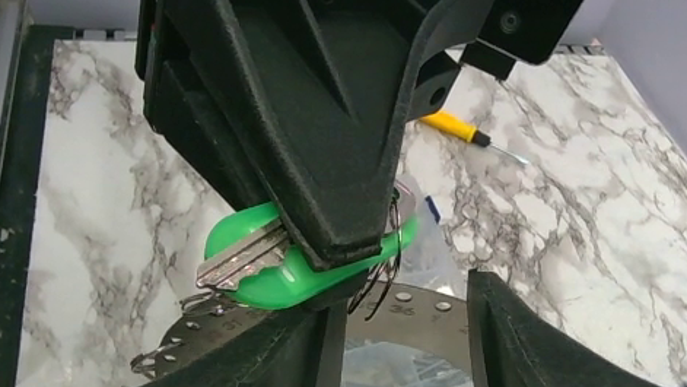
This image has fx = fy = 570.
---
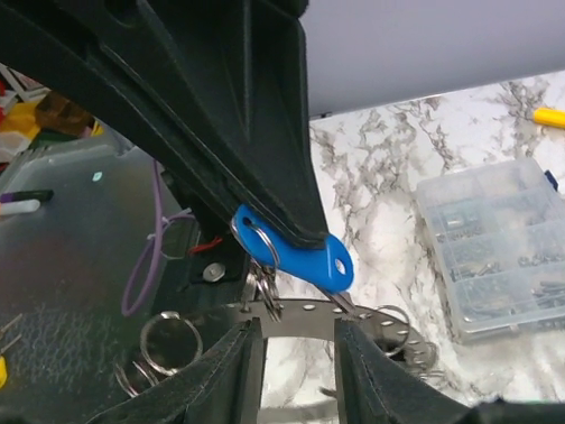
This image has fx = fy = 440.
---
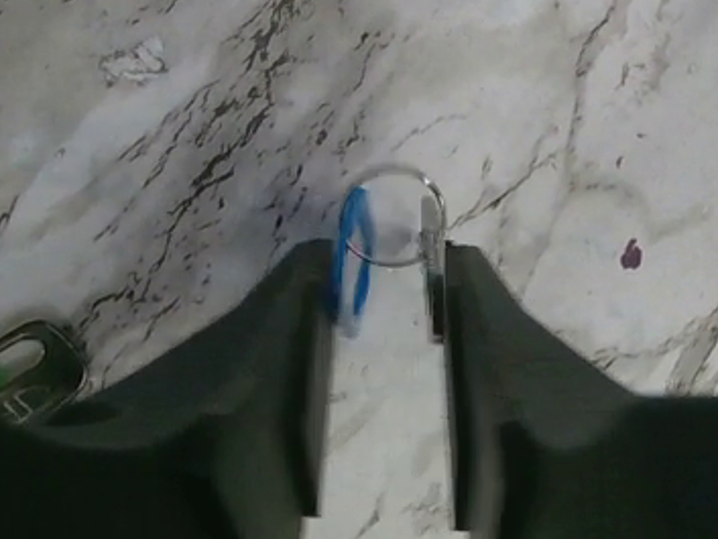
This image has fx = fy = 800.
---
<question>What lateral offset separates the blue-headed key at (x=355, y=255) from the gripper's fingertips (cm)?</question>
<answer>left 0.9 centimetres</answer>
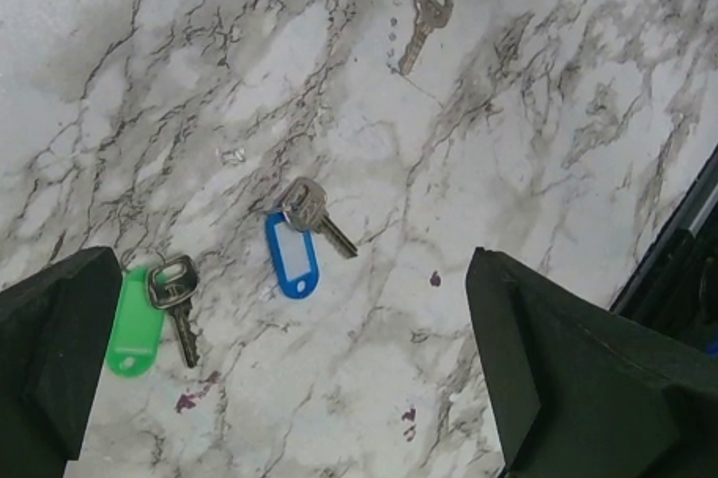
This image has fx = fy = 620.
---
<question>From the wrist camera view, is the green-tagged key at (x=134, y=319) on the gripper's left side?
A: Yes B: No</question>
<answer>A: Yes</answer>
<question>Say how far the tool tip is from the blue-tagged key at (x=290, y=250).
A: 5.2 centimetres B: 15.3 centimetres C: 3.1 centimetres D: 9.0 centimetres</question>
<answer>B: 15.3 centimetres</answer>
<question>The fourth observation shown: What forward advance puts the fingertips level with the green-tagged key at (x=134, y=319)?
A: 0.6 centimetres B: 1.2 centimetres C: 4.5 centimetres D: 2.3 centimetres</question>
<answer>C: 4.5 centimetres</answer>
